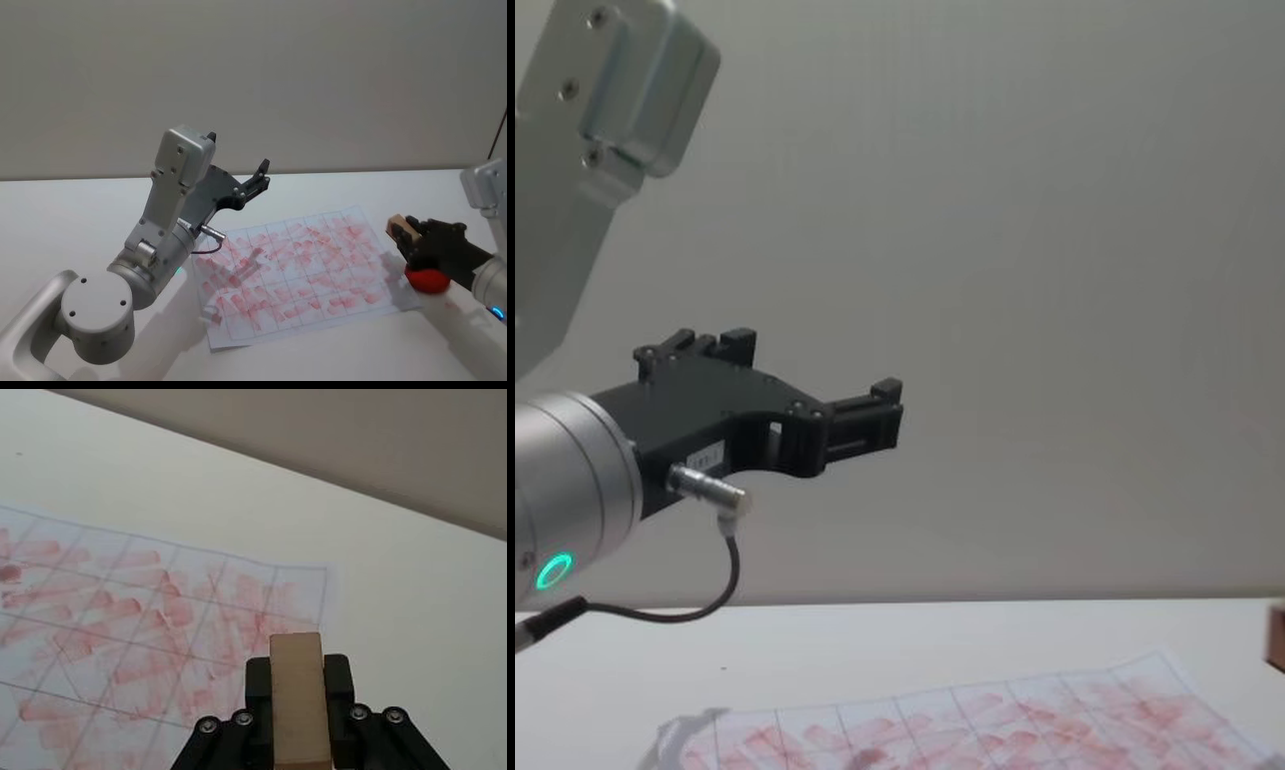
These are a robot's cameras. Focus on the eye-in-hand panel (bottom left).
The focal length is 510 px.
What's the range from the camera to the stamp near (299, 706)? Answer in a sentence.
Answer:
It's 154 millimeters away.
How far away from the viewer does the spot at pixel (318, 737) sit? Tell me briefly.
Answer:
About 148 millimeters from the camera.
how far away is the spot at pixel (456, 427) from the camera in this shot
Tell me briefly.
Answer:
Close to 309 millimeters.
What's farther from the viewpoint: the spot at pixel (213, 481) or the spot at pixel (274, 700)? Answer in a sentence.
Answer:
The more distant is the spot at pixel (213, 481).
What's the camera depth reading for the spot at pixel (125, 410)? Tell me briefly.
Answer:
439 millimeters or so.
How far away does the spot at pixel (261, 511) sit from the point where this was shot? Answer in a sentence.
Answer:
Its depth is about 350 millimeters.
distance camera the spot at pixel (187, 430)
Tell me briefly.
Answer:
Roughly 425 millimeters from the viewpoint.
